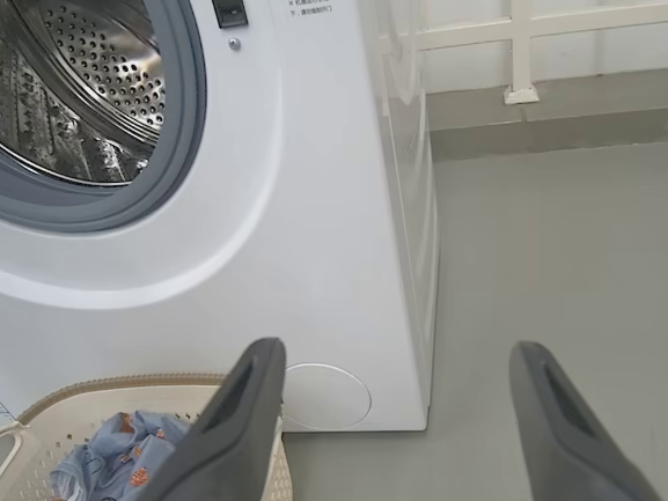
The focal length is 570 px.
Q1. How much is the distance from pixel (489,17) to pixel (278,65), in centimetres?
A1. 88 cm

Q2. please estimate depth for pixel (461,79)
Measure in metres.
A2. 1.23 m

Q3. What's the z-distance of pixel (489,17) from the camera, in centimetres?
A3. 114 cm

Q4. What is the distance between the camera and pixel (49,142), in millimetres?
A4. 612 mm

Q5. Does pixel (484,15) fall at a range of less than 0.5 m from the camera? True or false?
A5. False

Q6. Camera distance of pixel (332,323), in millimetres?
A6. 521 mm

